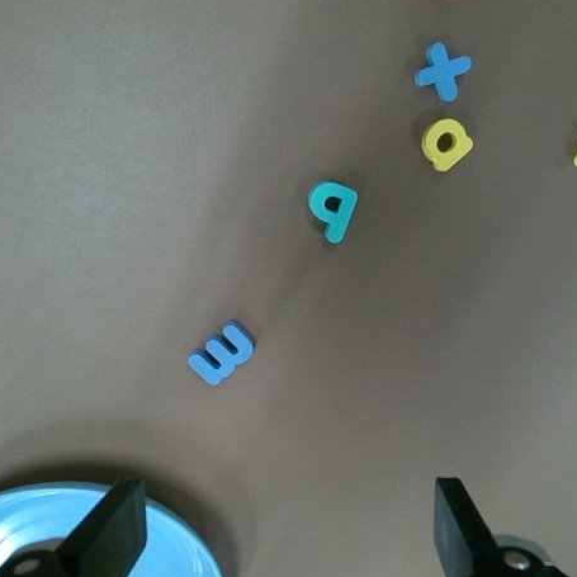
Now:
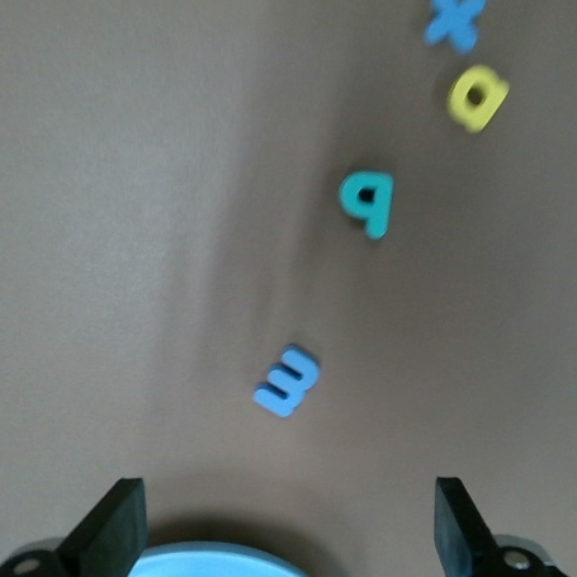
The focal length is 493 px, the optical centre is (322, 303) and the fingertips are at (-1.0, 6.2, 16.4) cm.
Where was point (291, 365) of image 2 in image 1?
[229, 339]
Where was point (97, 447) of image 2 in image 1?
[24, 375]
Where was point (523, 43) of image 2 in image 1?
[494, 108]
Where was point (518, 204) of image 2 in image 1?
[463, 243]
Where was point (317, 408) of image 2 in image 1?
[244, 383]
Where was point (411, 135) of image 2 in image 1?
[384, 160]
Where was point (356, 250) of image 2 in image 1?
[314, 249]
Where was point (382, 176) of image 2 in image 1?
[349, 191]
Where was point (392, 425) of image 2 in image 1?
[310, 411]
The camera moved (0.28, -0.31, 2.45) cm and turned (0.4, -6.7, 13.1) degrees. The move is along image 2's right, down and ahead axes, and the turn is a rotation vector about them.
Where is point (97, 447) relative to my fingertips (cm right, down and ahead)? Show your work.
In image 1: (24, 375)
Lens distortion: small
Corrected for the turn = (24, 375) rotated by (-0.4, 6.7, -13.1) degrees = (120, 430)
Disparity in x = 120 - 97 = 23 px
Pixels from centre = 120 - 322 = -202 px
Depth = (focal length * move right - pixels from centre * move ahead) / disparity = (493 * 0.28 - (-202) * 2.45) / 23 = (138.04 - (-494.9)) / 23 = 632.94 / 23 = 27.5 cm
Right of the camera ~ -12.7 cm
Down from the camera ~ 8.1 cm
Offset = (right, down, depth) - fingertips = (-12.7, 8.1, 27.5) - (-1.0, 6.2, 16.4) = (-11.7, 1.9, 11.1) cm
Is that point where the fingertips would close? no
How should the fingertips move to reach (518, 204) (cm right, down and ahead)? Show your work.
In image 1: (463, 243)
Lens distortion: small
Corrected for the turn = (463, 243) rotated by (-0.4, 6.7, -13.1) degrees = (509, 206)
Disparity in x = 509 - 518 = -9 px, too small to triangulate
Depth by eye ~ 26.2 cm
Right of the camera = (x - centre x) * depth / focal length = (518 - 322) * 26.2 / 493 = 10.4 cm
Down from the camera = (y - centre y) * depth / focal length = (204 - 303) * 26.2 / 493 = -5.3 cm
Offset = (right, down, depth) - fingertips = (10.4, -5.3, 26.2) - (-1.0, 6.2, 16.4) = (11.4, -11.5, 9.8) cm
Is that point where the fingertips would close? no
